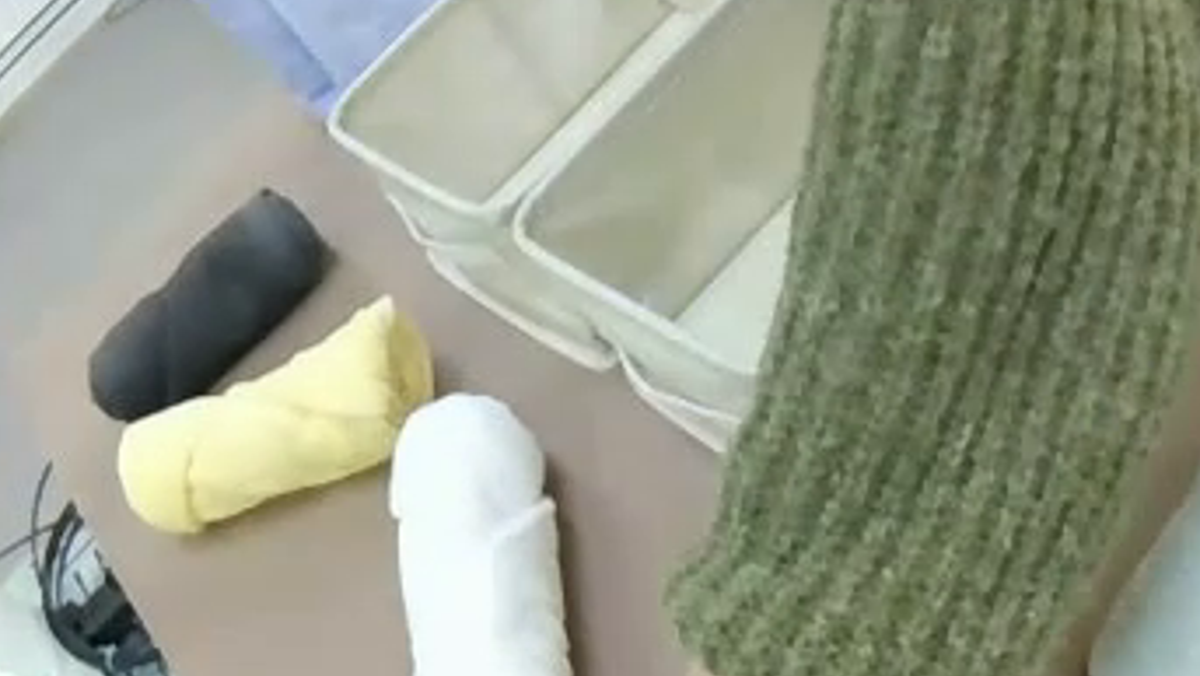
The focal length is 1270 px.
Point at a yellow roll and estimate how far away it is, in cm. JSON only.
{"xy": [313, 422], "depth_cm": 75.2}
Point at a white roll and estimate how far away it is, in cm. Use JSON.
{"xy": [484, 586], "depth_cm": 61.1}
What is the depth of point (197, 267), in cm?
89.0
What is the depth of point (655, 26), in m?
0.918
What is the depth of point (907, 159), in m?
0.320
